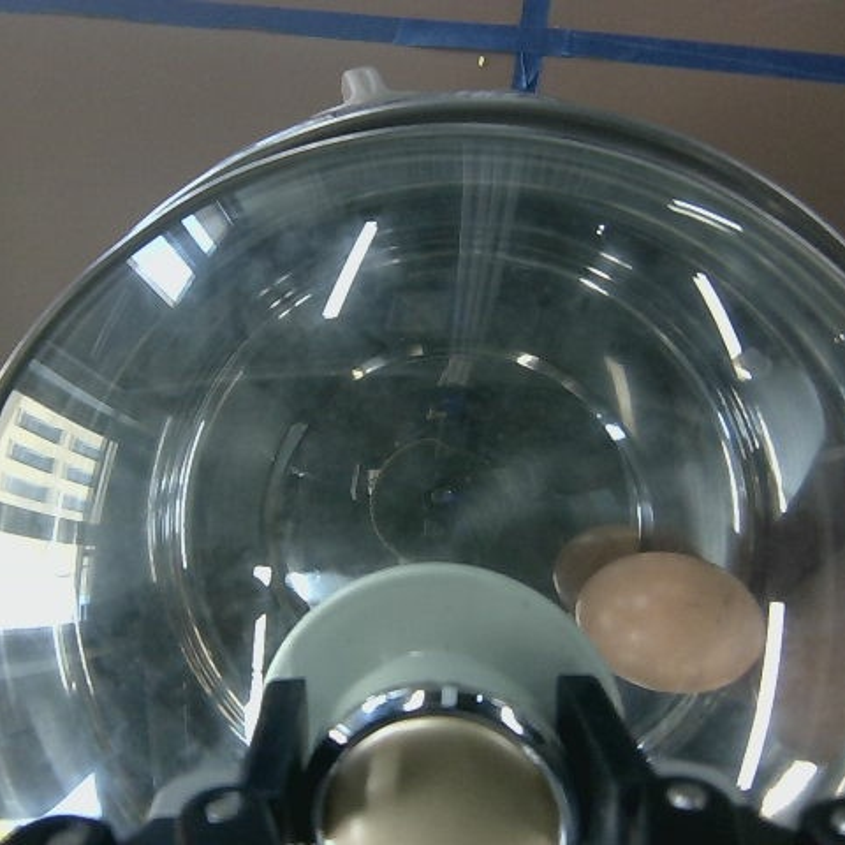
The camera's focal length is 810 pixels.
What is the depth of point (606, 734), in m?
0.130
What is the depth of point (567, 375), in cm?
25.7
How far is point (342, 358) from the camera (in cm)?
25.4
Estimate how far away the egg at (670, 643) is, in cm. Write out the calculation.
Real size ≈ 4.2 cm
Opposite edges: (670, 553), (670, 692)
Size in pixels = 692 - 553 = 139 px
Depth = focal length * real size / size in pixels = 810 * 4.2 / 139 = 24.5 cm
